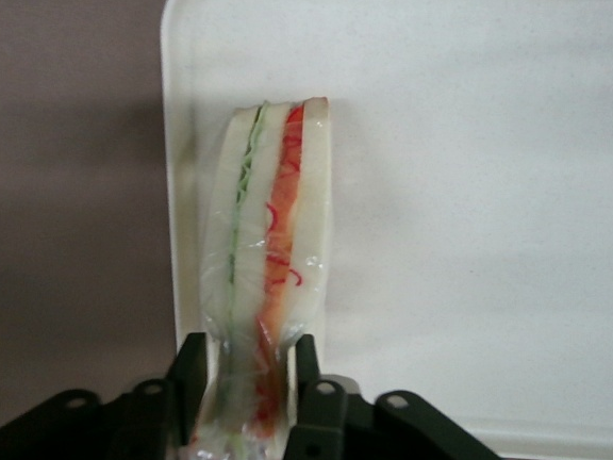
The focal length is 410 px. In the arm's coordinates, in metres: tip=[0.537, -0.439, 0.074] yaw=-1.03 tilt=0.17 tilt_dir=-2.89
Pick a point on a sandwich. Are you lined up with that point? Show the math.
Sandwich: at (267, 268)
Spot straight below the gripper: (252, 352)
Error right in the picture ≈ 0.007 m
Error up in the picture ≈ 0.039 m
Picture right, in the arm's axes = (cos(yaw), sin(yaw)) = (cos(-1.03), sin(-1.03)) = (0.515, -0.857)
Picture up, in the arm's axes = (-sin(yaw), cos(yaw)) = (0.857, 0.515)
Move = error right · picture right + error up · picture up = 0.007 · (0.515, -0.857) + 0.039 · (0.857, 0.515) = (0.037, 0.014) m
Goal = tip + move = (0.537, -0.439) + (0.037, 0.014) = (0.574, -0.425) m
Distance to move = √(0.037² + 0.014²) = 0.040 m
Lined up (within 0.02 m)? 0.040 ≥ 0.02, so no
